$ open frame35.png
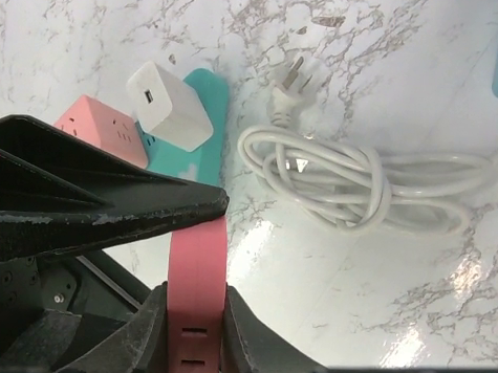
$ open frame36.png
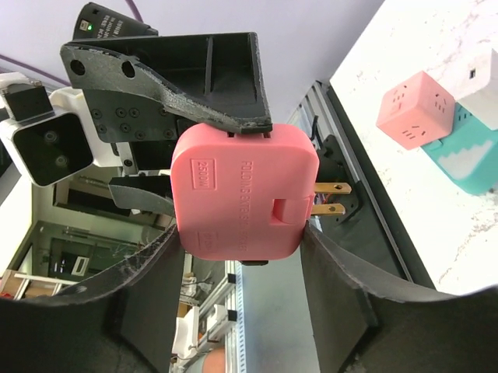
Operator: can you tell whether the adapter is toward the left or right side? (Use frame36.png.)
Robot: right
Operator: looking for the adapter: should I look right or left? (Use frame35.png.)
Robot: left
